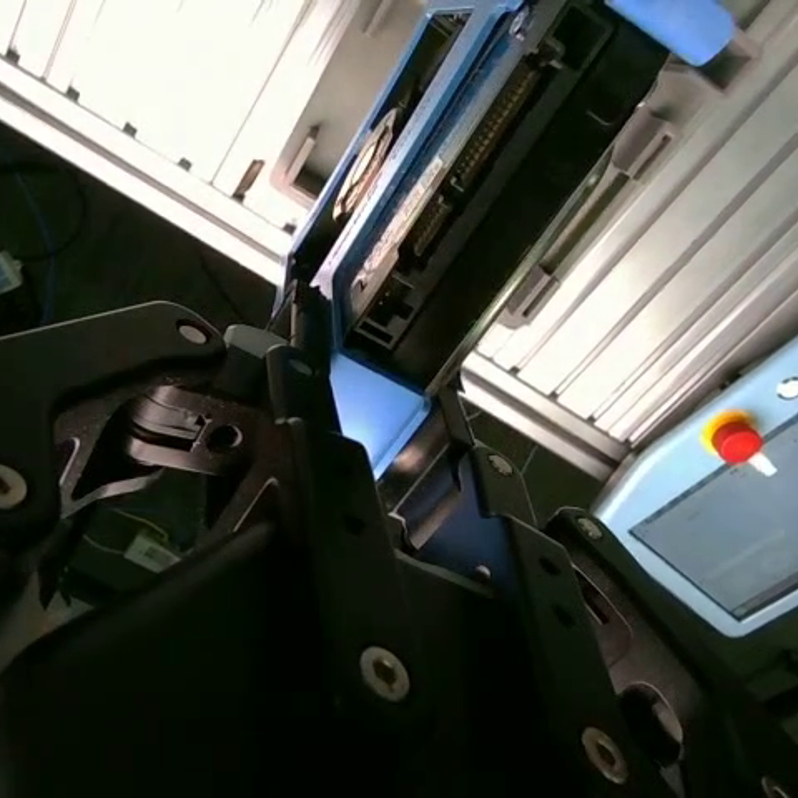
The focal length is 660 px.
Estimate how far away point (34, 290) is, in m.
1.368
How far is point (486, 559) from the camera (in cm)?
10.1
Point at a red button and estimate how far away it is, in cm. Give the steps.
Position in the image: (735, 439)
Endpoints: (718, 454), (754, 430)
Size in the image = √((754 - 718)² + (454 - 430)²) = 43 px
Actual size ≈ 2.8 cm
Distance from the camera = focal length · actual size / size in the image = 660 · 2.8 / 43 = 43.0 cm
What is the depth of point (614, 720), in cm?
7.5
